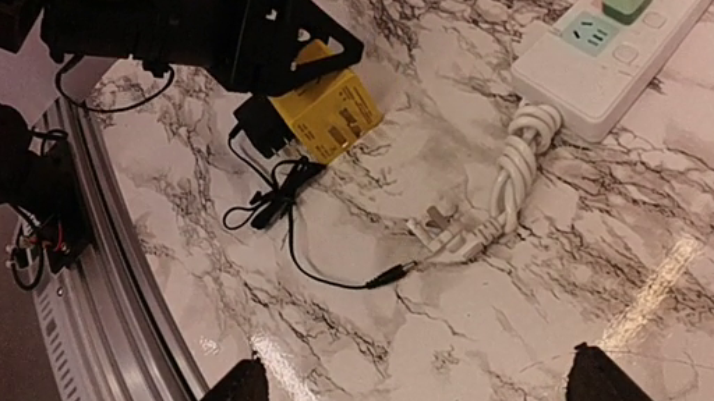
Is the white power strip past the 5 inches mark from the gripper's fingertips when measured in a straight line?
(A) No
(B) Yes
B
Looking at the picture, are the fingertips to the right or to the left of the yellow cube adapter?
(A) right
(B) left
A
